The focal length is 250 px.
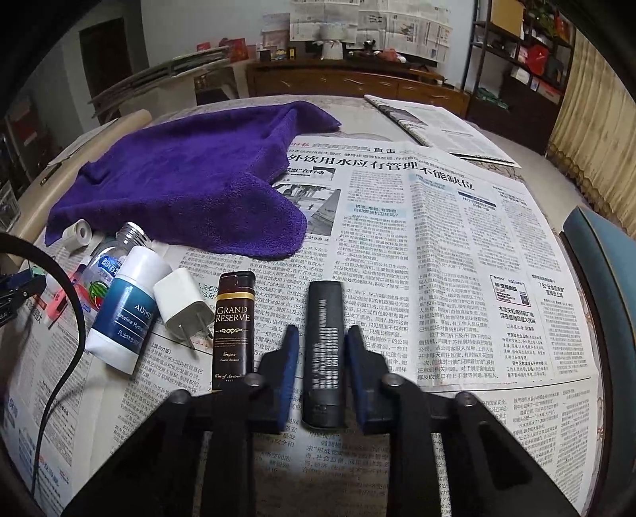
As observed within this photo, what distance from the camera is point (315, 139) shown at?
0.893ft

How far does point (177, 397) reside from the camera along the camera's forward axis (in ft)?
0.199

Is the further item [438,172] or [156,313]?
[438,172]

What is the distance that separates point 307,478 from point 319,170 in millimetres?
244

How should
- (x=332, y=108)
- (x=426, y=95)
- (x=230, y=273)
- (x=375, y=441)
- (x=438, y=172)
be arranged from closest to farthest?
1. (x=375, y=441)
2. (x=230, y=273)
3. (x=438, y=172)
4. (x=332, y=108)
5. (x=426, y=95)

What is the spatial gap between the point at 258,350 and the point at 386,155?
0.234m

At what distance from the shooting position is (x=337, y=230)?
177mm

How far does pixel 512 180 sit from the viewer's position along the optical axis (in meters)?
0.248

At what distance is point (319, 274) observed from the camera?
155mm

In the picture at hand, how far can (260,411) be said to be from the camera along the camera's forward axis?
6.4 cm

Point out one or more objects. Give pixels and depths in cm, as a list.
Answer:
- black cylinder (324, 353): 11.3 cm
- teal tube (126, 310): 10.3 cm
- folded newspaper (437, 127): 32.8 cm
- newspaper-covered table (457, 246): 16.8 cm
- white plug (184, 302): 11.3 cm
- brown Grand Reserve bottle (234, 326): 12.3 cm

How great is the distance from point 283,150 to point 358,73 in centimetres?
189.4

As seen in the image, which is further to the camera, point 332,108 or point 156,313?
point 332,108

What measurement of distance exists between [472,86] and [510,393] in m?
2.555

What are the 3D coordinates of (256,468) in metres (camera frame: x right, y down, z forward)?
(-0.032, 0.096, 0.088)

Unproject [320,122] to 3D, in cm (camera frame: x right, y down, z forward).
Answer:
(-0.3, -19.3, 27.5)

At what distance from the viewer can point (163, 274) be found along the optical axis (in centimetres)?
12.9

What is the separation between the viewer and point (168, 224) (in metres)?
0.157
